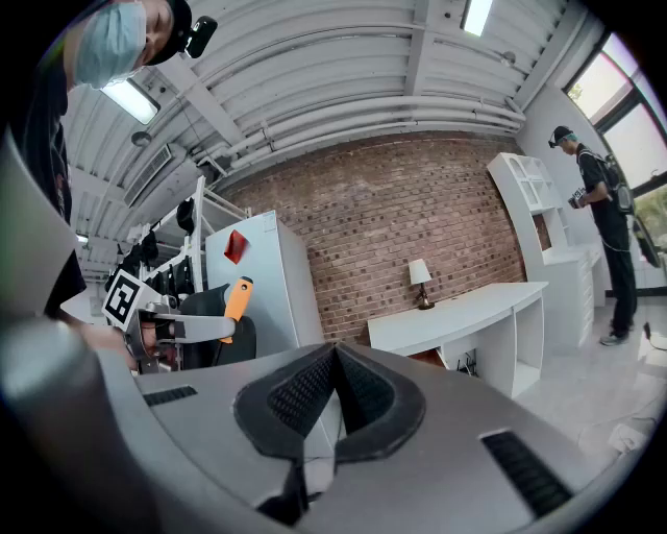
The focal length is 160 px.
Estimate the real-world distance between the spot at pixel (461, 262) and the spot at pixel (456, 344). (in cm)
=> roughly 72.9 centimetres
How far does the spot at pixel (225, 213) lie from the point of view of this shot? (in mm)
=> roughly 1200 millimetres
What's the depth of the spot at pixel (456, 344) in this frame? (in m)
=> roughly 1.044 metres
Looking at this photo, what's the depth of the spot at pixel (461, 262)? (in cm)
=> roughly 123.0 centimetres
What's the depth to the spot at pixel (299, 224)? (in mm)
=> roughly 1486 millimetres
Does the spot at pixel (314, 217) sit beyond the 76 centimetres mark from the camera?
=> yes
